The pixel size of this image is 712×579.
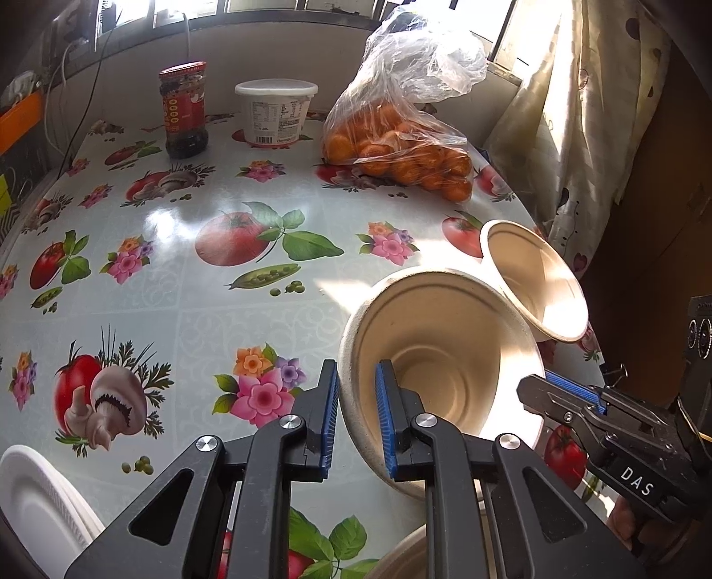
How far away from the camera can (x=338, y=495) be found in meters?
0.13

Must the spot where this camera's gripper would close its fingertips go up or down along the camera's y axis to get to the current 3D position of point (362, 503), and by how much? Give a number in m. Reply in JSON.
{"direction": "down", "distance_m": 0.083}

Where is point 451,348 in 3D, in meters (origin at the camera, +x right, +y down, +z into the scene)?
(0.066, 0.034, 0.177)

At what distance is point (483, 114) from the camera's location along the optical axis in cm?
48.0

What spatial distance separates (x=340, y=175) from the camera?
12.32 inches

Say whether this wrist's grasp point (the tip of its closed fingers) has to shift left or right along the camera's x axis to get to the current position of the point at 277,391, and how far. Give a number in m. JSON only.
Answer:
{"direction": "left", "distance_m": 0.046}

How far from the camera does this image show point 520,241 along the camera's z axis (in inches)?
9.28

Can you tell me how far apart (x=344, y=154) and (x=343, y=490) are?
1.099ft

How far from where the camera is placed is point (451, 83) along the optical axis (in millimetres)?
185

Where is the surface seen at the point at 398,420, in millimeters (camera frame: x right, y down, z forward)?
(14, 38, 79)

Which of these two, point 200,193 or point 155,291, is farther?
point 200,193

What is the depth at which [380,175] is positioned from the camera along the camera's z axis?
1.047 ft

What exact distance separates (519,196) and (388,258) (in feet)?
1.78

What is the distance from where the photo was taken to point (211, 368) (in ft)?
0.51

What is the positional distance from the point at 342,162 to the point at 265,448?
0.32 meters

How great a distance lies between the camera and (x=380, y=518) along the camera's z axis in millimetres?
121

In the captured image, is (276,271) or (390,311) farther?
(276,271)

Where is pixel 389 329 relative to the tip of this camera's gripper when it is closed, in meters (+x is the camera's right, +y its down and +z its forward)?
(0.021, -0.017, 0.028)

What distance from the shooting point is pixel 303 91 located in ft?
0.91

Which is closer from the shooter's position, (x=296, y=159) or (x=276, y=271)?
(x=276, y=271)

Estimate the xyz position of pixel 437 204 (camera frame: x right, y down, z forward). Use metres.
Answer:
(0.104, -0.117, 0.316)

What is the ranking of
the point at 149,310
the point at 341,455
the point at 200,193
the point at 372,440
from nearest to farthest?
the point at 372,440
the point at 341,455
the point at 149,310
the point at 200,193

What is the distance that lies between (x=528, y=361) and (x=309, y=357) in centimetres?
14.3

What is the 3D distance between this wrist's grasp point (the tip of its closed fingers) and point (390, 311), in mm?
42

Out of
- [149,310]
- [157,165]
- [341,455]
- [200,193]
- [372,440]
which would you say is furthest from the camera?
[157,165]

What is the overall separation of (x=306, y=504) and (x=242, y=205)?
0.26m

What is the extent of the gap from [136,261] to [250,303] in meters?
0.12
